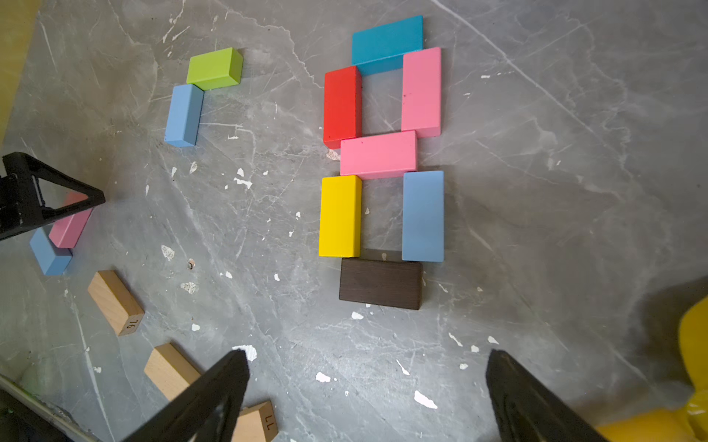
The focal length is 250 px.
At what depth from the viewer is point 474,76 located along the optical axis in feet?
0.628

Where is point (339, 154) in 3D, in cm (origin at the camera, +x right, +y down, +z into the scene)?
(-1.9, -5.5, 21.8)

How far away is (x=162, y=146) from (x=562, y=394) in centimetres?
41.8

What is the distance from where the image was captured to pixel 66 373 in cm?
28.5

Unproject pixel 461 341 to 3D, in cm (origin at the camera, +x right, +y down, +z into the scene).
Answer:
(6.8, 7.6, 17.1)

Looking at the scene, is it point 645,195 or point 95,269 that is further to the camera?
point 95,269

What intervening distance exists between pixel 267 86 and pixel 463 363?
0.285 metres

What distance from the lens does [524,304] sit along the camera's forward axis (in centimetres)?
16.3

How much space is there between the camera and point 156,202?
0.278m

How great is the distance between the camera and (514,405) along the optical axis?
0.078 metres

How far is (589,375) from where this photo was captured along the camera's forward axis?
5.83 inches

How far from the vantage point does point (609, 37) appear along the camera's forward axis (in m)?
0.168

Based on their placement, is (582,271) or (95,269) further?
(95,269)

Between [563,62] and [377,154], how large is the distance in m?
0.142

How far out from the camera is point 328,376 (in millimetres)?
195

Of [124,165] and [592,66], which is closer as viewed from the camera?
[592,66]

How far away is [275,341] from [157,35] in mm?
383

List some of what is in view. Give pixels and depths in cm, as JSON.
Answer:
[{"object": "grey marbled tabletop", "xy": [555, 191], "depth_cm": 16.6}, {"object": "dark brown wooden block", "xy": [381, 283], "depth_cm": 17.8}, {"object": "plain tan wood block", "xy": [115, 300], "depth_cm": 25.8}]
